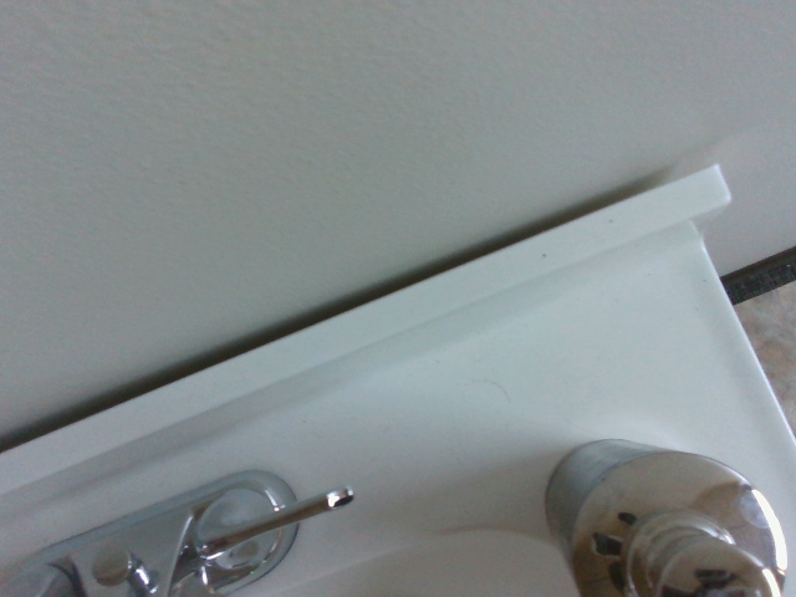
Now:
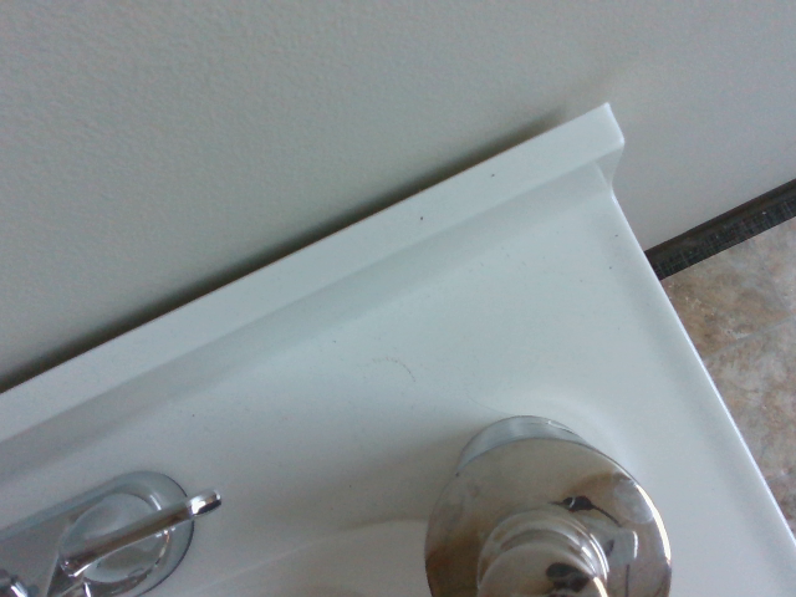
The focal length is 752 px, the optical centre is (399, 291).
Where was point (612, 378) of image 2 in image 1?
[694, 410]
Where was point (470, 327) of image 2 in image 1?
[564, 355]
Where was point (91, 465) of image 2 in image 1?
[207, 462]
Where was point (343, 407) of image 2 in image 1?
[443, 422]
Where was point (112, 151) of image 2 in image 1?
[339, 185]
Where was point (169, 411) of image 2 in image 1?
[282, 416]
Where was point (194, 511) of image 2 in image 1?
[331, 504]
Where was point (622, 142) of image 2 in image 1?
[728, 198]
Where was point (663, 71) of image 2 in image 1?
[758, 136]
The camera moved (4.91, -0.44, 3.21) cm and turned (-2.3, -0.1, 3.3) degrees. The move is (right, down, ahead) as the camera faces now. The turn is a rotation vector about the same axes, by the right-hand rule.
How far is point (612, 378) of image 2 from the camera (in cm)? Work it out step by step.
Same point in image 1: (694, 410)
Lens distortion: small
Without the rotation = (694, 410) rotated by (2.3, 0.1, -3.3) degrees = (699, 362)
Parallax in x = 699 − 612 = 87 px
Pixels from centre = 699 − 399 = 300 px
Depth = (focal length × move right − pixels from centre × move ahead) / parallax = (752 × 4.91 − 300 × 3.21) / 87 = (3692.32 − 963) / 87 = 2729.32 / 87 = 31.4 cm
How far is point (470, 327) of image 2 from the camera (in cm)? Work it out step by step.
Same point in image 1: (564, 355)
Lens distortion: small
Without the rotation = (564, 355) rotated by (2.3, 0.1, -3.3) degrees = (568, 315)
Parallax in x = 568 − 470 = 98 px
Pixels from centre = 568 − 399 = 169 px
Depth = (focal length × move right − pixels from centre × move ahead) / parallax = (752 × 4.91 − 169 × 3.21) / 98 = (3692.32 − 542.49) / 98 = 3149.83 / 98 = 32.1 cm
